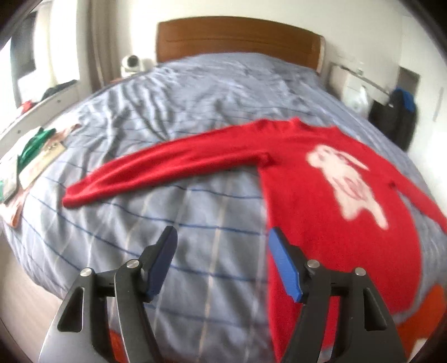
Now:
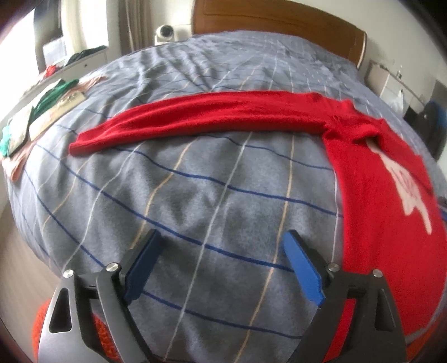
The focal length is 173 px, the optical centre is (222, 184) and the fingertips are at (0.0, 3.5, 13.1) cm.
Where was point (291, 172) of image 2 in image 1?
[224, 207]
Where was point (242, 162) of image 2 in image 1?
[188, 204]
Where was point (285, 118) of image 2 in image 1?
[223, 158]
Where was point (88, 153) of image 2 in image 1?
[78, 206]
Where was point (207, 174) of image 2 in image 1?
[162, 217]
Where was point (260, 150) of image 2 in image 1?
[201, 192]
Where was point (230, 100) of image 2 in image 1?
[180, 148]
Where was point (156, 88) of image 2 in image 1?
[123, 139]
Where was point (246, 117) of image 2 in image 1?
[191, 165]
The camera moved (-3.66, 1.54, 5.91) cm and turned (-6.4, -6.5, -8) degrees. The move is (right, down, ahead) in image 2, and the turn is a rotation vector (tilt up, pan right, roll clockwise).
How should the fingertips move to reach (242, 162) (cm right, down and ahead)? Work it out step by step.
In image 1: (188, 204)
Lens distortion: small
With the camera's turn undone = (188, 204) rotated by (6.4, 6.5, 8) degrees = (207, 181)
Disparity in x = 207 - 242 = -35 px
Pixels from centre = 207 - 222 = -15 px
Depth = (focal length × move right - pixels from centre × move ahead) / disparity = (173 × (-3.66) - (-15) × 5.91) / (-35) = (-633.18 - (-88.65)) / (-35) = -544.53 / (-35) = 15.6 cm
Right of the camera = (x - centre x) × depth / focal length = (242 - 222) × 15.6 / 173 = 1.8 cm
Down from the camera = (y - centre y) × depth / focal length = (162 - 184) × 15.6 / 173 = -2.0 cm
From the fingertips = (right, down, depth) - fingertips = (1.8, -2.0, 15.6) - (0.0, 3.5, 13.1) = (1.8, -5.5, 2.5) cm
Is that point where the fingertips would close? no
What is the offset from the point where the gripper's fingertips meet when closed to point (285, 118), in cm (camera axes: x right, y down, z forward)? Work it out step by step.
In image 1: (223, 158)
Lens distortion: too large to triangulate
Estimated depth ≈ 17.9 cm
Right of the camera ≈ 7.4 cm
Down from the camera ≈ -7.7 cm
From the fingertips = (right, down, depth) - fingertips = (7.4, -7.7, 17.9) - (0.0, 3.5, 13.1) = (7.4, -11.2, 4.8) cm
Is that point where the fingertips would close? no
